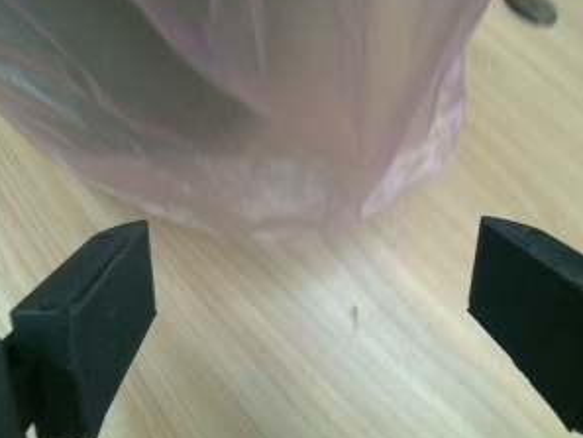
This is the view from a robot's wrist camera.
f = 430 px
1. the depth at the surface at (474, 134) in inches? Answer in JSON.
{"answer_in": 10.2}
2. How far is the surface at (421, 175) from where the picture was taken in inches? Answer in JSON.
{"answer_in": 9.2}
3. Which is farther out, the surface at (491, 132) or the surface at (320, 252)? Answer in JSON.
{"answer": "surface at (491, 132)"}
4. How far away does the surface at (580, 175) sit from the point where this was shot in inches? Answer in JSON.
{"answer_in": 10.5}
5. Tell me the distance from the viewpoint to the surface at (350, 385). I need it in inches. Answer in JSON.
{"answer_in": 7.0}
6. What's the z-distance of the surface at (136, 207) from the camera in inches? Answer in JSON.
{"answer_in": 7.3}
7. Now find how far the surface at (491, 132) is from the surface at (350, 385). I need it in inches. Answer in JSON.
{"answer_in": 7.0}
